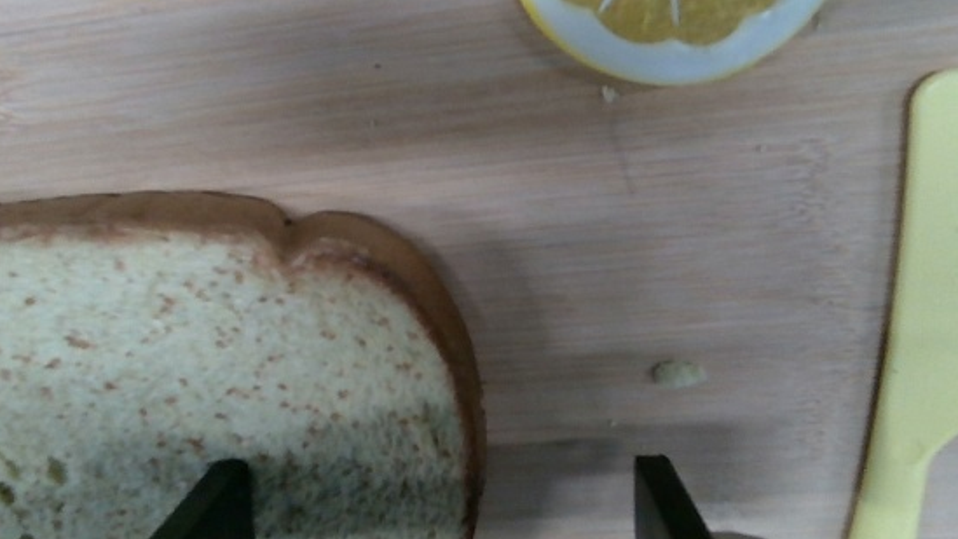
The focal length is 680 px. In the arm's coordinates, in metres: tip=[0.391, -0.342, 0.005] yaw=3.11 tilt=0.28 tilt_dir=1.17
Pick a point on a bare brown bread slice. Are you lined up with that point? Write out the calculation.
Bare brown bread slice: at (124, 342)
Going straight down, the gripper lands at: (446, 469)
Gap right in the picture ≈ -0.061 m
Gap up in the picture ≈ 0.044 m
Picture right, in the arm's axes = (cos(yaw), sin(yaw)) = (cos(3.11), sin(3.11)) = (-1.000, 0.032)
Picture up, in the arm's axes = (-sin(yaw), cos(yaw)) = (-0.032, -1.000)
Move = gap right × picture right + gap up × picture up = -0.061 × (-1.000, 0.032) + 0.044 × (-0.032, -1.000) = (0.060, -0.046) m
Target = tip + move = (0.391, -0.342) + (0.060, -0.046) = (0.451, -0.388) m
Distance to move = √(0.060² + (-0.046)²) = 0.076 m
Lined up (within 0.02 m)? 0.076 ≥ 0.02, so no
